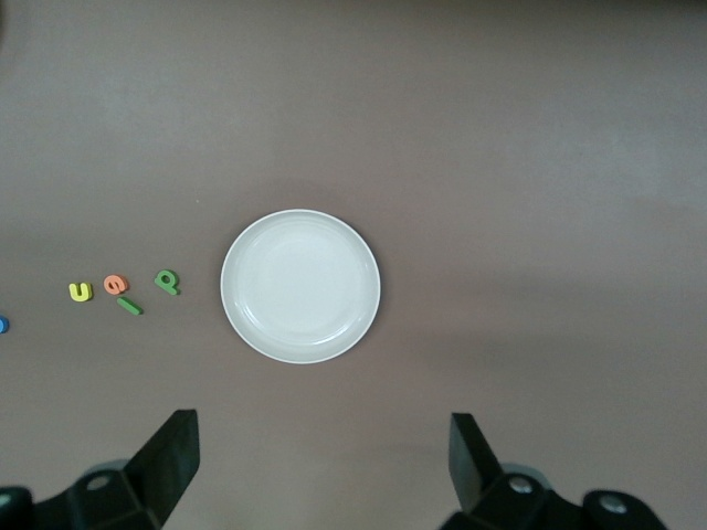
width of the empty beige plate at (301, 285) in scene:
199 mm
range to the empty beige plate at (301, 285):
551 mm
